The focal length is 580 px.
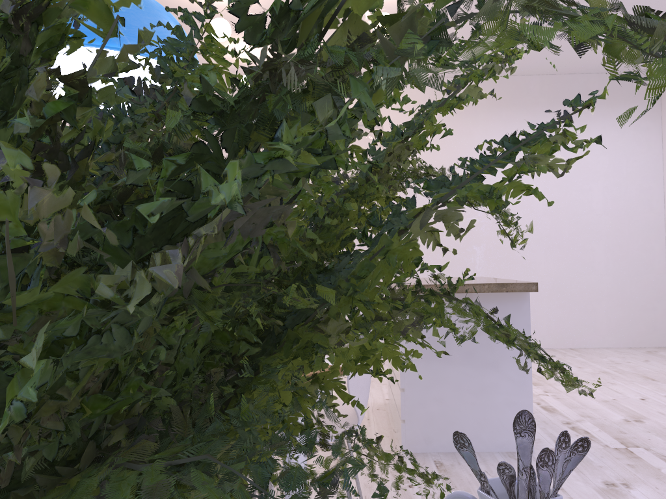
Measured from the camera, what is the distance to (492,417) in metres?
2.86

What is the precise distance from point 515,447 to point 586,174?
13.6ft

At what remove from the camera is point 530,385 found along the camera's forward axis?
2862 millimetres

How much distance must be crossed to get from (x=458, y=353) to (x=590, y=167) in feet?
13.6

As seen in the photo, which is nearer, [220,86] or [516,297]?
[220,86]

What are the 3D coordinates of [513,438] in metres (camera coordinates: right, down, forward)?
(0.89, 0.94, 2.86)

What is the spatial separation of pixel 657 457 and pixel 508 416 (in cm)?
70

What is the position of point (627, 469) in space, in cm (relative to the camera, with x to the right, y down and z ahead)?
(133, 99, 259)

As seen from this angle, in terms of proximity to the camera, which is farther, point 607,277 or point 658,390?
point 607,277

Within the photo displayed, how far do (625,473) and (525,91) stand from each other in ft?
15.1

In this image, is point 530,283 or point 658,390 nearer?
point 530,283

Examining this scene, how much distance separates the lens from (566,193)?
6143 mm

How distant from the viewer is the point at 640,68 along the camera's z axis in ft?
19.8

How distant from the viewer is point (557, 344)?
20.0 ft

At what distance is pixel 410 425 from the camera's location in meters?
2.88

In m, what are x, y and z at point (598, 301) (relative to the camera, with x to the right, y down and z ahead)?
(2.81, 0.55, 6.11)

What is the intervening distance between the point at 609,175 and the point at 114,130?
6688 millimetres

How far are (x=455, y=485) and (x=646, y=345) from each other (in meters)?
4.58

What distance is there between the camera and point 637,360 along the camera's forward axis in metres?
5.30

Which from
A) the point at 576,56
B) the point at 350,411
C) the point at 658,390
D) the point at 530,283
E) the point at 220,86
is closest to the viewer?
the point at 220,86

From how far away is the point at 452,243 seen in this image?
617cm

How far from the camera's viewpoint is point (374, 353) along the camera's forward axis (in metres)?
0.24

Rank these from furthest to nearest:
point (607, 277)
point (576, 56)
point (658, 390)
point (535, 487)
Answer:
1. point (607, 277)
2. point (576, 56)
3. point (658, 390)
4. point (535, 487)
